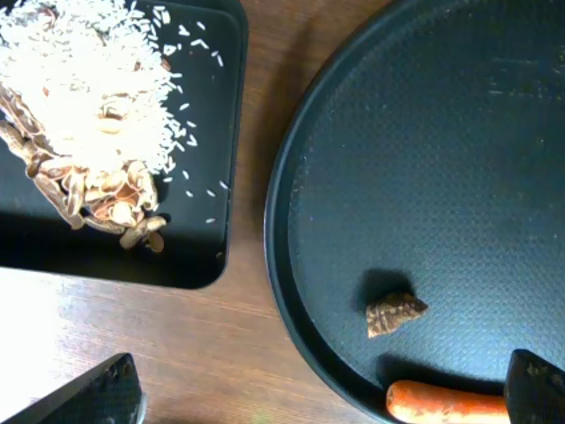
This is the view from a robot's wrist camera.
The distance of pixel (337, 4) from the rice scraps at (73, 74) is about seventeen centimetres.
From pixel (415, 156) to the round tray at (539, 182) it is nine centimetres.
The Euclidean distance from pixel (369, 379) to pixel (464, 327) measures nine centimetres.
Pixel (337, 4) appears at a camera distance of twenty-eight centimetres.
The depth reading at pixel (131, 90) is twenty-nine centimetres.
